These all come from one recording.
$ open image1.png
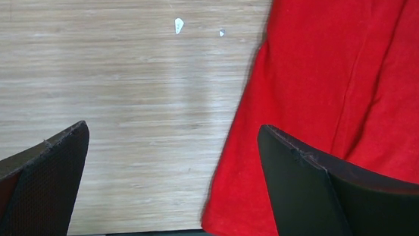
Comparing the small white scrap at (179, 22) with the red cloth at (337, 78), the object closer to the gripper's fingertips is the small white scrap.
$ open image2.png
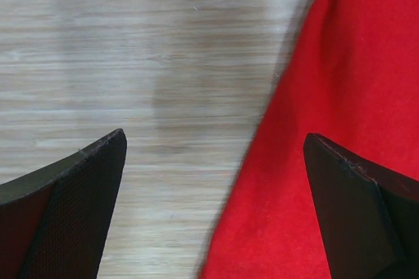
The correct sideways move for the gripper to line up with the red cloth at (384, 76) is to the right.
